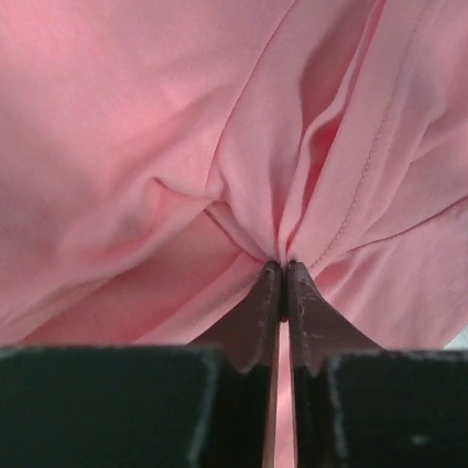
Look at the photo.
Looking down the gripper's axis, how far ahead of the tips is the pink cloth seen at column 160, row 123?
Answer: around 34mm
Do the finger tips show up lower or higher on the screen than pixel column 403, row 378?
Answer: higher
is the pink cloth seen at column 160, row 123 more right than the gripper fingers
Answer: no
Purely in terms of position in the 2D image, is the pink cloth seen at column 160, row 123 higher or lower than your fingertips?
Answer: higher
